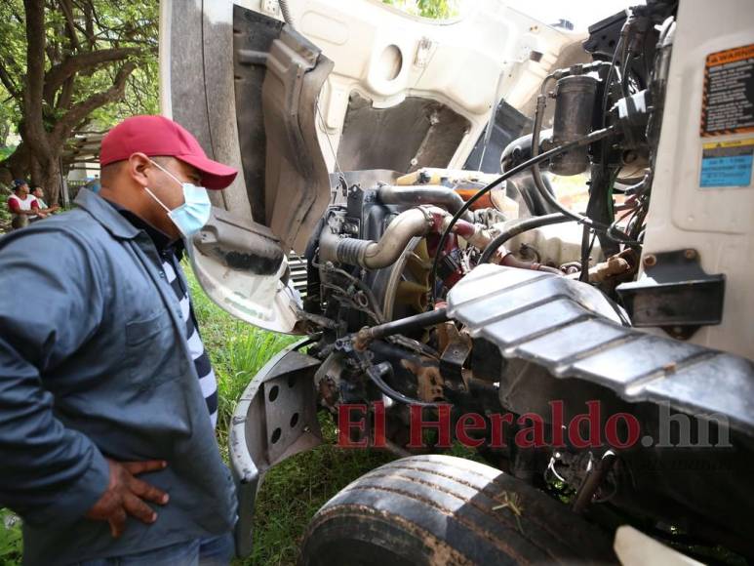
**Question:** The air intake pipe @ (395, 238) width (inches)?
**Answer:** 4 inches.

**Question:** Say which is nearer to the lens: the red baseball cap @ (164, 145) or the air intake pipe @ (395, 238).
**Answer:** The red baseball cap.

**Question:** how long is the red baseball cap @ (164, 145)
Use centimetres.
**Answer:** 28 centimetres.

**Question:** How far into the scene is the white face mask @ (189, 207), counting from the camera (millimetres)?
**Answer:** 1466 millimetres.

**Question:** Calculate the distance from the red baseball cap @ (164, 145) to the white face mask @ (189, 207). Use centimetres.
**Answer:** 14 centimetres.

